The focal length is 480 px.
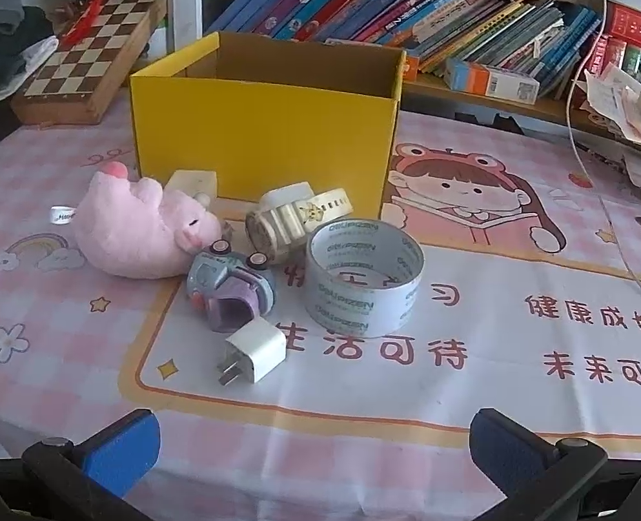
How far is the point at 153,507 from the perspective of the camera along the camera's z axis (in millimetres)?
251

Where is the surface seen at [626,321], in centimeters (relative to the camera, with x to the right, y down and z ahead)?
(26.7, 4.8, 35.6)

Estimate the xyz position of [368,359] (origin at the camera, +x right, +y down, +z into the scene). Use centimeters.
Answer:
(3.1, 6.4, 30.7)

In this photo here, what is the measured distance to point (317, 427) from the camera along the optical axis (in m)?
0.263

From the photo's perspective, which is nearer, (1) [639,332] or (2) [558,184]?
(1) [639,332]

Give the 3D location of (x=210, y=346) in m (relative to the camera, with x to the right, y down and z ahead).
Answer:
(-0.072, 0.055, 0.303)

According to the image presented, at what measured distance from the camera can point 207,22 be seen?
734 millimetres

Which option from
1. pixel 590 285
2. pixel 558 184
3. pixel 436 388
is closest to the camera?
pixel 436 388

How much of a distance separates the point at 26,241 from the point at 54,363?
0.524 feet

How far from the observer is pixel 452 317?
1.127 feet

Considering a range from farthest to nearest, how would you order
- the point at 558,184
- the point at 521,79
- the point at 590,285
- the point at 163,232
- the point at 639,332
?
the point at 521,79 > the point at 558,184 > the point at 590,285 > the point at 639,332 > the point at 163,232

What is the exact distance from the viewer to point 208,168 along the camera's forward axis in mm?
425

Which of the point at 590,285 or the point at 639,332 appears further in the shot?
the point at 590,285

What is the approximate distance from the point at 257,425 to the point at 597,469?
0.215 meters

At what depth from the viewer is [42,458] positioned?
7.5 cm

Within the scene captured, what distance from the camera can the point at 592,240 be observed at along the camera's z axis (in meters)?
0.455

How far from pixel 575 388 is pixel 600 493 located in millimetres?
263

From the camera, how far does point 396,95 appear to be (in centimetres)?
37.4

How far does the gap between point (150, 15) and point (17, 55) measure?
0.716ft

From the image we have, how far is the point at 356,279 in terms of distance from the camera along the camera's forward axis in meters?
0.370

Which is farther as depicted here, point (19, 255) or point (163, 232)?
point (19, 255)

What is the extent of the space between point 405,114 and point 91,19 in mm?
510

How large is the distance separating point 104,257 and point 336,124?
0.671 ft
